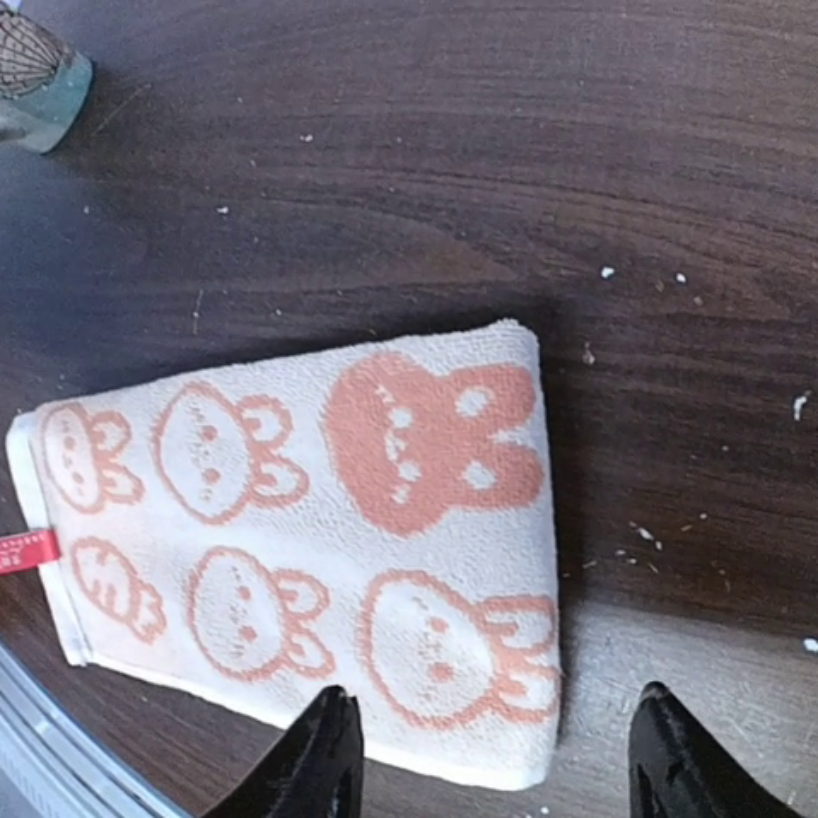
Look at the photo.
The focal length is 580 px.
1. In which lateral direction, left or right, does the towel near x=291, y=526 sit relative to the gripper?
left
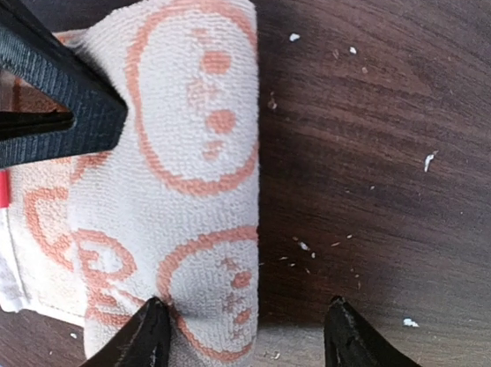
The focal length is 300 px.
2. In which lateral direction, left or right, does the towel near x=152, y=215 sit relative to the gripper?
left
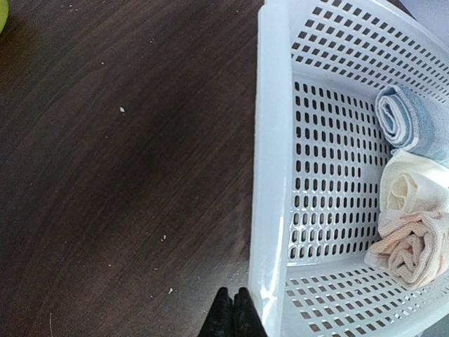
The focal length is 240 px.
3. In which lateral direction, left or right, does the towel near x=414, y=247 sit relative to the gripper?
right
